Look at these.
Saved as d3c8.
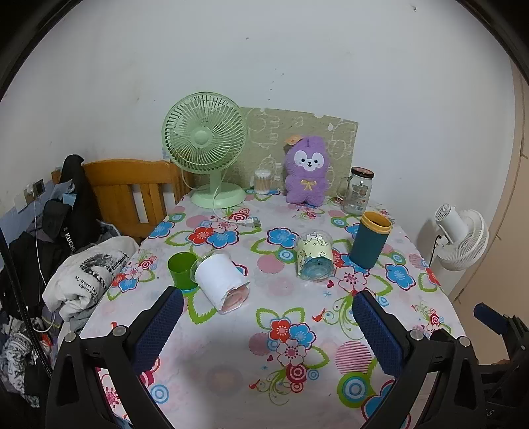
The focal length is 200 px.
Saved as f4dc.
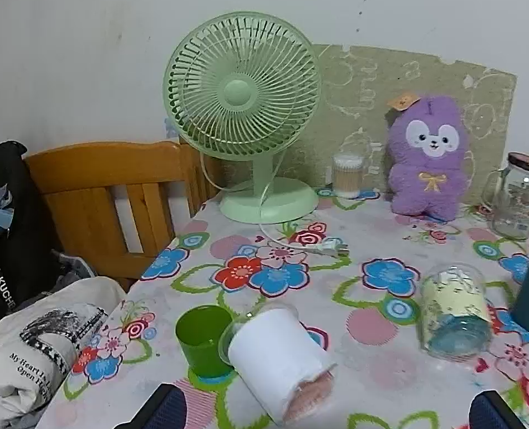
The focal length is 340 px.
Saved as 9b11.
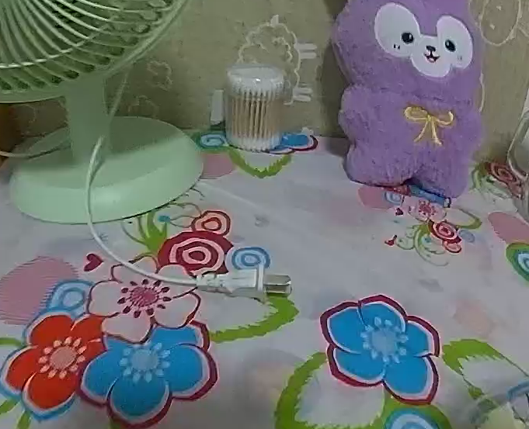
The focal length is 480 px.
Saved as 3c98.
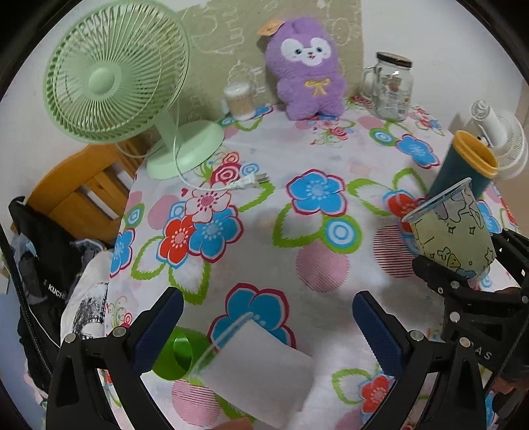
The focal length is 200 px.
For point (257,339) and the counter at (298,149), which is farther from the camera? the counter at (298,149)
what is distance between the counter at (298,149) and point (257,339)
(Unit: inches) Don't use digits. eleven inches
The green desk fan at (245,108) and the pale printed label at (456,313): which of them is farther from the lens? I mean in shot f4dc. the green desk fan
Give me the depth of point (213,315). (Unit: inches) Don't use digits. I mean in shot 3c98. eight inches
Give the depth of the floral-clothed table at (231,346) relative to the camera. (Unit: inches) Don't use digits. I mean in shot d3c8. ten inches
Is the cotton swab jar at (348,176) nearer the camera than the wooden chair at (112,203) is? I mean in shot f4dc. yes
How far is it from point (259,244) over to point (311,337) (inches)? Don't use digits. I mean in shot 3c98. four inches
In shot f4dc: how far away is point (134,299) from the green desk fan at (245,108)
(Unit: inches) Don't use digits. eleven inches
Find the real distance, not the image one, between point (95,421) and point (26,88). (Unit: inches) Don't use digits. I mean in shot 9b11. eight inches
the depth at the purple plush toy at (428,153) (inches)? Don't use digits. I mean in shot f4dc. twenty inches
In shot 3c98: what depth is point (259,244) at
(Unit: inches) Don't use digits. nine inches
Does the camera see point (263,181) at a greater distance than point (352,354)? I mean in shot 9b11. yes
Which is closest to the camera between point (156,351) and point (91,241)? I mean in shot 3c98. point (156,351)
